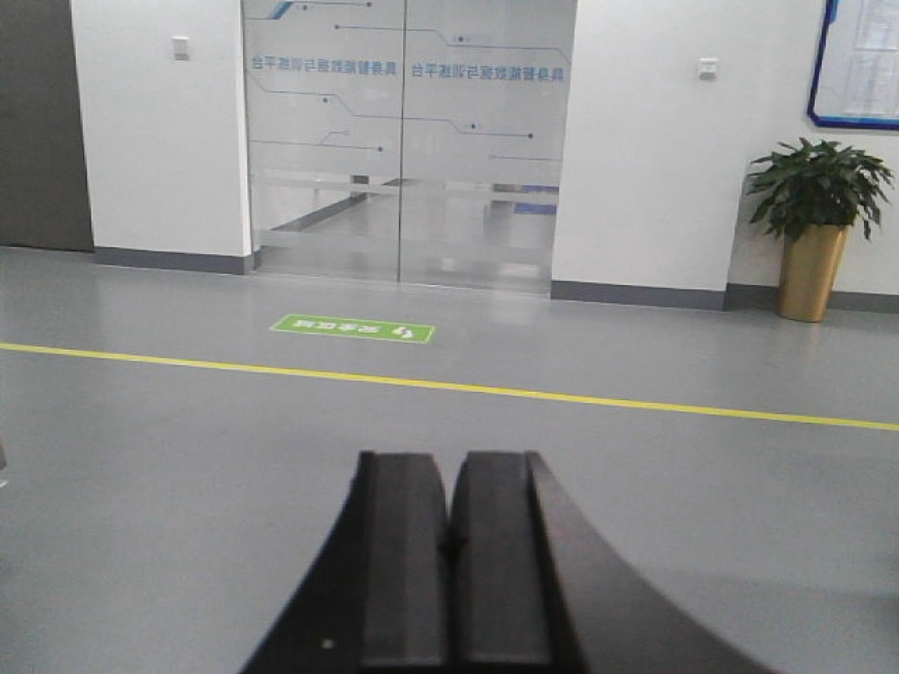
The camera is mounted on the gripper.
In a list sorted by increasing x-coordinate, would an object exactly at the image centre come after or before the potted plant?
before

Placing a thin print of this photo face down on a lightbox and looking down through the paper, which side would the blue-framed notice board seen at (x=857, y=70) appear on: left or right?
left

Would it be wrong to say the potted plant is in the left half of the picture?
yes

